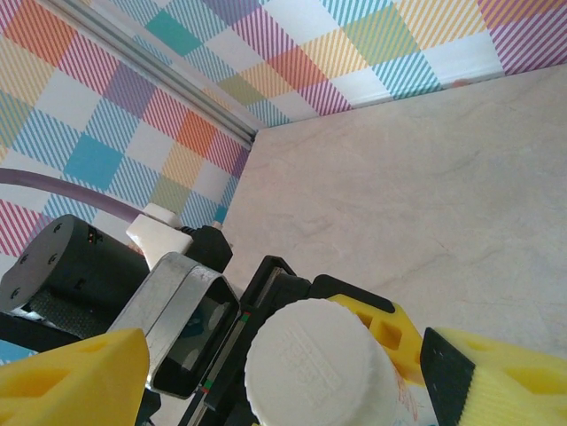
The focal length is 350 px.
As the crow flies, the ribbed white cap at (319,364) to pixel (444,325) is 379 millimeters.
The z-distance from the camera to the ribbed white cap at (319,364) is 92 millimeters.
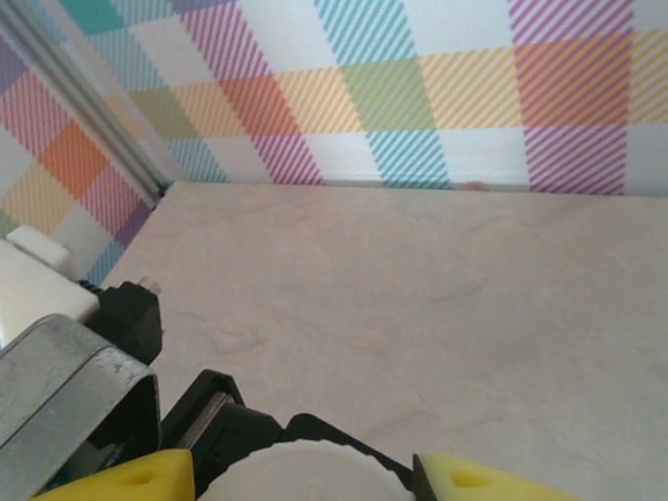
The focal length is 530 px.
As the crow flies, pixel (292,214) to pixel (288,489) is 630 millimeters.
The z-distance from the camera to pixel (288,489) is 78 millimeters.
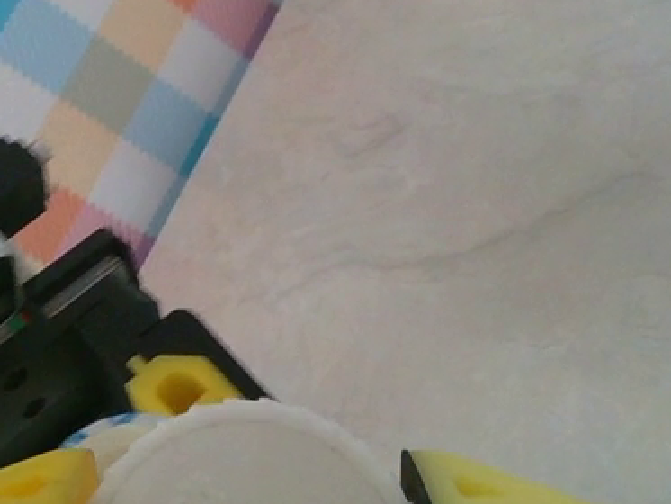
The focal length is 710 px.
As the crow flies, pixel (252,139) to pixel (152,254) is 175 millimeters.
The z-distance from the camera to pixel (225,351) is 180 millimeters.
